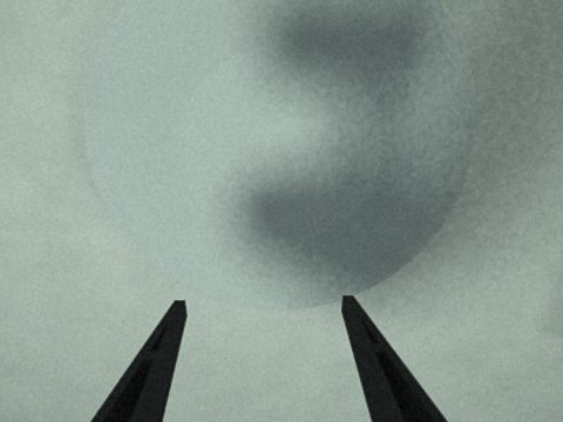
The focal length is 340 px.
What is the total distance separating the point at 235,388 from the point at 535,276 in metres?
0.286

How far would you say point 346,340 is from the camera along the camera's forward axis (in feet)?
1.029

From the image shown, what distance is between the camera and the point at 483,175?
24.2cm

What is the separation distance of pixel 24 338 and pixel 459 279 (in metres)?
0.381

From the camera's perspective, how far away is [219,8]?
181mm

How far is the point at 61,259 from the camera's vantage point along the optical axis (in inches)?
10.49

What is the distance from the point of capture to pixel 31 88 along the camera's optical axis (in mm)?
208

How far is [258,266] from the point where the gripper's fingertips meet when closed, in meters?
0.152

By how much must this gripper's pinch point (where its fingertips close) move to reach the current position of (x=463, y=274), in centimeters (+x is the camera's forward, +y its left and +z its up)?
(17.2, -15.2, -2.1)

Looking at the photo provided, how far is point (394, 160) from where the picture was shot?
0.228 m

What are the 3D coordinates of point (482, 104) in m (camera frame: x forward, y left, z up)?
(0.220, -0.126, 0.067)

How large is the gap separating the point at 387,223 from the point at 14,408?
0.416m

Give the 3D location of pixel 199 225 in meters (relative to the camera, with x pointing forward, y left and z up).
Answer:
(0.247, 0.059, -0.011)

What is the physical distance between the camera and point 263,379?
336 mm

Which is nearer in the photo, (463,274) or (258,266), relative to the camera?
(258,266)

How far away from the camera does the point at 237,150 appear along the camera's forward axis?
0.739ft

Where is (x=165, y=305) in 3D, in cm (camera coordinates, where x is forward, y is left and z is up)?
(29.0, 9.8, -8.0)

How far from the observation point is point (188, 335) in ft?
1.008

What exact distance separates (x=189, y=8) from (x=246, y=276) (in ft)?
0.579

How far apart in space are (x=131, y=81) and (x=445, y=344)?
329mm

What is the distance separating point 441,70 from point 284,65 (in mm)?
88
